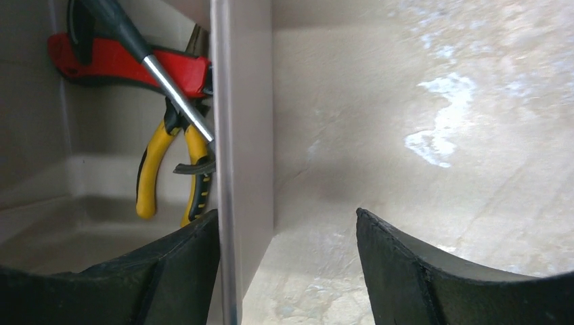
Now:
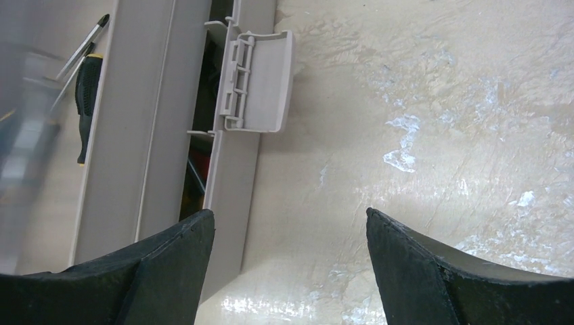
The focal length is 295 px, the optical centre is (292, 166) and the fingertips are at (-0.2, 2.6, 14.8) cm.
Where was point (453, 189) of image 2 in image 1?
[501, 200]
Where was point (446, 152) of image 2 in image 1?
[504, 144]
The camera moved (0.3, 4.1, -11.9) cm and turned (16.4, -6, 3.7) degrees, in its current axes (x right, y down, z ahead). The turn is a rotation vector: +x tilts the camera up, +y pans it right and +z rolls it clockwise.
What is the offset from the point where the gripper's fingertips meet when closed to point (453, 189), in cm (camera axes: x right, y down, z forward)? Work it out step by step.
Same point in image 1: (501, 200)
Lens distortion: small
Corrected for the turn = (501, 200) rotated by (-16.4, 6, -3.7) degrees = (575, 281)
Shift in x = 575 − 453 = 122 px
Pixels from centre = 575 − 292 = 283 px
Depth = (focal length × move right − pixels from centre × move ahead) ÷ shift = (295 × 0.3 − 283 × (-11.9)) ÷ 122 = (88.5 − (-3367.7)) ÷ 122 = 3456.2 ÷ 122 = 28.3 cm
Right of the camera = (x − centre x) × depth ÷ focal length = (453 − 292) × 28.3 ÷ 295 = 15.4 cm
Down from the camera = (y − centre y) × depth ÷ focal length = (189 − 166) × 28.3 ÷ 295 = 2.2 cm
From the fingertips = (right, down, depth) − fingertips = (15.4, 2.2, 28.3) − (-0.2, 2.6, 14.8) = (15.6, -0.4, 13.5) cm
Between the fingers? no
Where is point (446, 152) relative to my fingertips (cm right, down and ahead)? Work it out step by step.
Same point in image 1: (504, 144)
Lens distortion: small
Corrected for the turn = (504, 144) rotated by (-16.4, 6, -3.7) degrees = (559, 215)
Shift in x = 559 − 446 = 113 px
Pixels from centre = 559 − 292 = 267 px
Depth = (focal length × move right − pixels from centre × move ahead) ÷ shift = (295 × 0.3 − 267 × (-11.9)) ÷ 113 = (88.5 − (-3177.3)) ÷ 113 = 3265.8 ÷ 113 = 28.9 cm
Right of the camera = (x − centre x) × depth ÷ focal length = (446 − 292) × 28.9 ÷ 295 = 15.1 cm
Down from the camera = (y − centre y) × depth ÷ focal length = (152 − 166) × 28.9 ÷ 295 = -1.4 cm
From the fingertips = (right, down, depth) − fingertips = (15.1, -1.4, 28.9) − (-0.2, 2.6, 14.8) = (15.3, -4.0, 14.1) cm
Between the fingers? no
